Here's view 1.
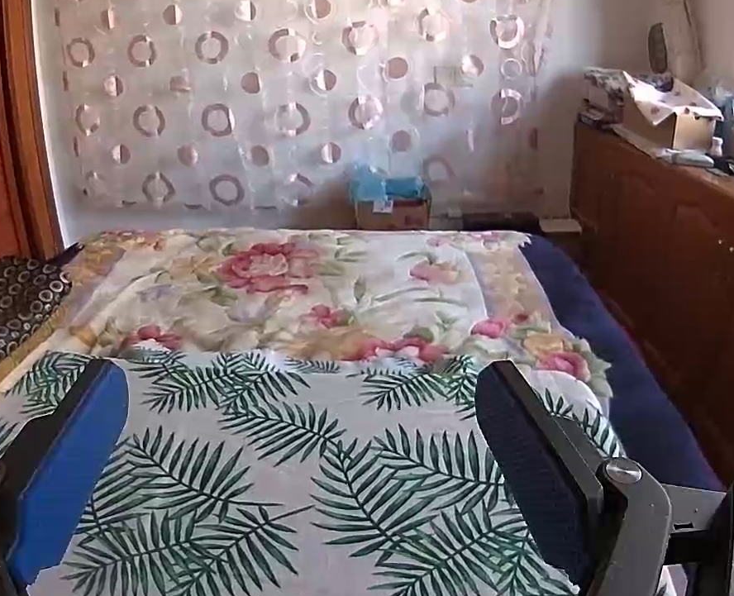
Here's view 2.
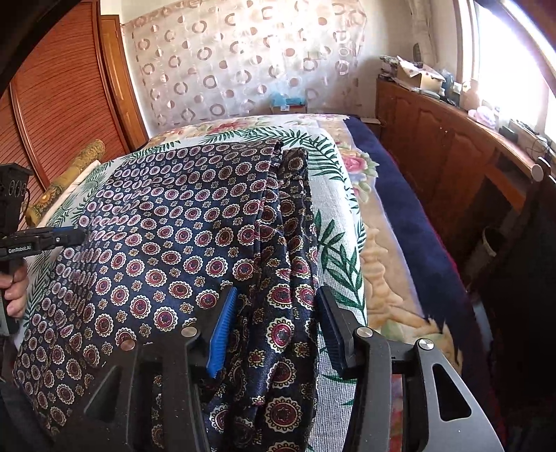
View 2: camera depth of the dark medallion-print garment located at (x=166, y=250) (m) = 0.14
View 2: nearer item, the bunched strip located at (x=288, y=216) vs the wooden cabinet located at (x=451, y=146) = bunched strip
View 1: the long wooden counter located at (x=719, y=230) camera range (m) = 1.11
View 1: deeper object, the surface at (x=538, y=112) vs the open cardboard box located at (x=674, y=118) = surface at (x=538, y=112)
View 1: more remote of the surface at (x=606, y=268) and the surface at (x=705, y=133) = surface at (x=606, y=268)
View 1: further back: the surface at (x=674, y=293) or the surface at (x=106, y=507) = surface at (x=674, y=293)
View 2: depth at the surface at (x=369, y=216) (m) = 0.52
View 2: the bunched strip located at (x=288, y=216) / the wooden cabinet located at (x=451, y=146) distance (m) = 1.16
